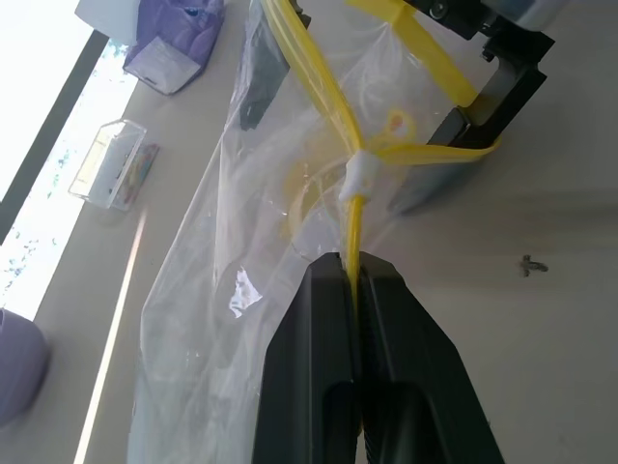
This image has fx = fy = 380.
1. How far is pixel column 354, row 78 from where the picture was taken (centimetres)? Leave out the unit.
20.3
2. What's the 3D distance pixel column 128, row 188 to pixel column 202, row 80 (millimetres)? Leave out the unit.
149
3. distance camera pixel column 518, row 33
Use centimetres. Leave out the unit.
11.5
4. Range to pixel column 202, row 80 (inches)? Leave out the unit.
16.7
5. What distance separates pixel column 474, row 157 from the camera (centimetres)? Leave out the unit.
13.8
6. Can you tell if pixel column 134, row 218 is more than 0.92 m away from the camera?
No
